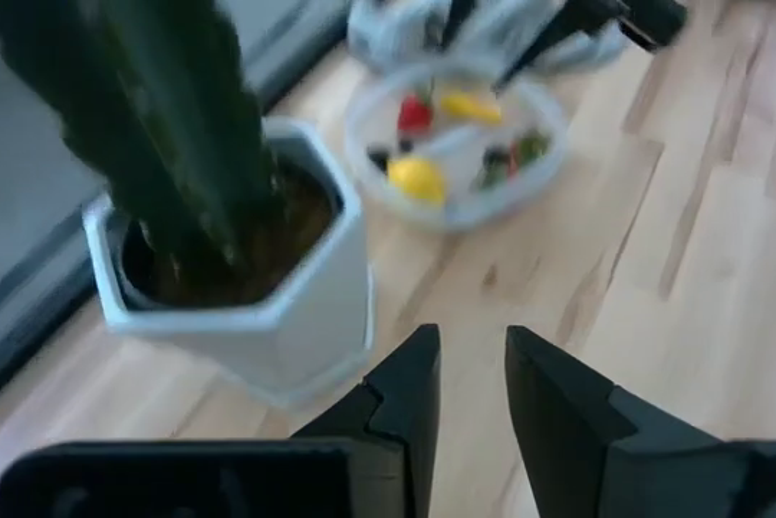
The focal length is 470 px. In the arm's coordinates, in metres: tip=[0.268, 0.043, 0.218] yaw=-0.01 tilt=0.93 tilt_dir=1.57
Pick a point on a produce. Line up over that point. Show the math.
Produce: at (416, 179)
Spot straight below the gripper: (450, 489)
Error right in the picture ≈ -0.025 m
Error up in the picture ≈ 0.229 m
Picture right, in the arm's axes = (cos(yaw), sin(yaw)) = (cos(-0.01), sin(-0.01)) = (1.000, -0.010)
Picture up, in the arm's axes = (-sin(yaw), cos(yaw)) = (0.010, 1.000)
Move = error right * picture right + error up * picture up = -0.025 * (1.000, -0.010) + 0.229 * (0.010, 1.000) = (-0.023, 0.229) m
Target = tip + move = (0.268, 0.043) + (-0.023, 0.229) = (0.245, 0.272) m
Length of the move = sqrt((-0.023)^2 + 0.229^2) = 0.230 m
Lined up to begin with (within 0.02 m)? 0.230 >= 0.02, so no
